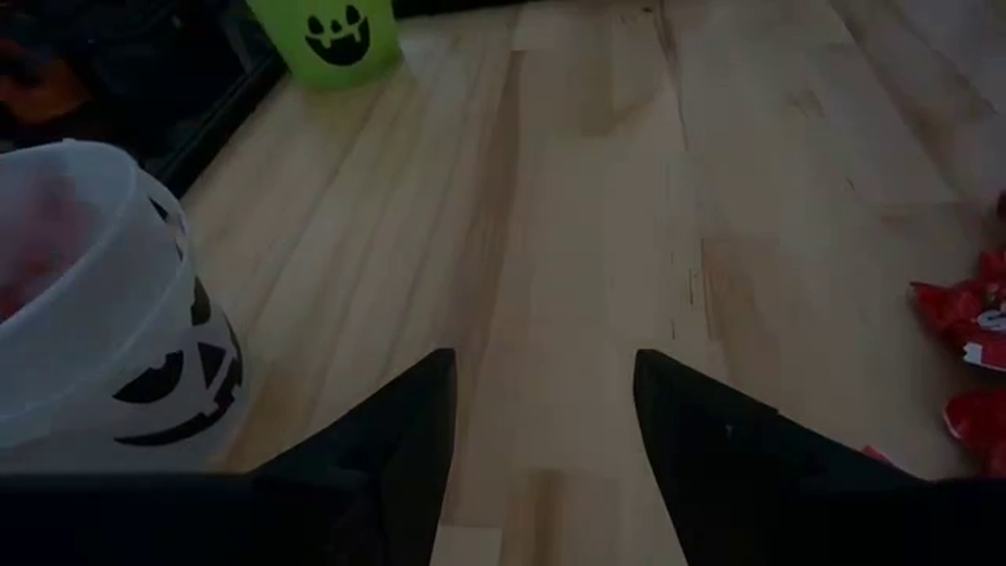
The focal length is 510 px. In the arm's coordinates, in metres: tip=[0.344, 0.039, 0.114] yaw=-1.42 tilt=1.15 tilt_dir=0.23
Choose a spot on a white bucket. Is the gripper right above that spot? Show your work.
White bucket: pixel (123, 385)
Going straight down, the gripper lands at: (584, 555)
Error right in the picture: about -0.164 m
Error up in the picture: about 0.044 m
Picture right, in the arm's axes = (cos(yaw), sin(yaw)) = (cos(-1.42), sin(-1.42)) = (0.150, -0.989)
Picture up, in the arm's axes = (-sin(yaw), cos(yaw)) = (0.989, 0.150)
Move = error right * picture right + error up * picture up = -0.164 * (0.150, -0.989) + 0.044 * (0.989, 0.150) = (0.019, 0.169) m
Target = tip + move = (0.344, 0.039) + (0.019, 0.169) = (0.363, 0.208) m
Length of the move = sqrt(0.019^2 + 0.169^2) = 0.170 m
Lined up (within 0.02 m)? 0.170 >= 0.02, so no
